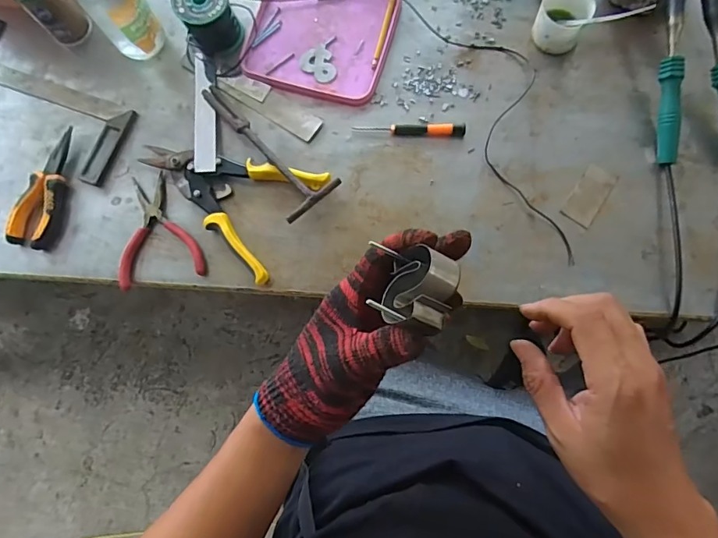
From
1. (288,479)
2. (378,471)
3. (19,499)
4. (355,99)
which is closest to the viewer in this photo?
(288,479)

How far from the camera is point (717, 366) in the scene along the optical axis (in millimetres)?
1214

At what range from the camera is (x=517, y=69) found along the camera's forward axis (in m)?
0.60

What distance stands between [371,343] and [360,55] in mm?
465

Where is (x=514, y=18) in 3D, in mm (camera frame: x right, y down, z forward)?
(214, -344, 624)

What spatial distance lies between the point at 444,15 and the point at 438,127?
0.17m

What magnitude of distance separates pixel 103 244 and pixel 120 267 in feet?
0.15

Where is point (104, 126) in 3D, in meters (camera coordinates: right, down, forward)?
(-0.334, -0.188, 0.634)

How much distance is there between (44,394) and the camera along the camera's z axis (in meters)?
1.34

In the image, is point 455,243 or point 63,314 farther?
point 63,314

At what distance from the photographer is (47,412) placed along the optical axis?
1.33 m

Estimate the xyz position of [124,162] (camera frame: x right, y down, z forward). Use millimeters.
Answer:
(-304, -139, 622)

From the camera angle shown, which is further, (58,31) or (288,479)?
(58,31)

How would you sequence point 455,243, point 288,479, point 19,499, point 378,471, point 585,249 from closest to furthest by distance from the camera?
point 455,243
point 288,479
point 378,471
point 585,249
point 19,499

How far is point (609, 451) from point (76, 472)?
142.3cm

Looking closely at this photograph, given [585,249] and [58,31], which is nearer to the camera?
[585,249]

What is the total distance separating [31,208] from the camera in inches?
23.80

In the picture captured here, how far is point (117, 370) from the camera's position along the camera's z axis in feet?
4.37

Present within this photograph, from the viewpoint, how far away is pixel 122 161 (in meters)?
0.62

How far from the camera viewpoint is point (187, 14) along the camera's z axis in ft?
1.93

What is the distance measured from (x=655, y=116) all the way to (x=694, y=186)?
102 millimetres

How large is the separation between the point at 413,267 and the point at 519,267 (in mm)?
304

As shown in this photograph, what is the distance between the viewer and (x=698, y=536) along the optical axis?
255mm
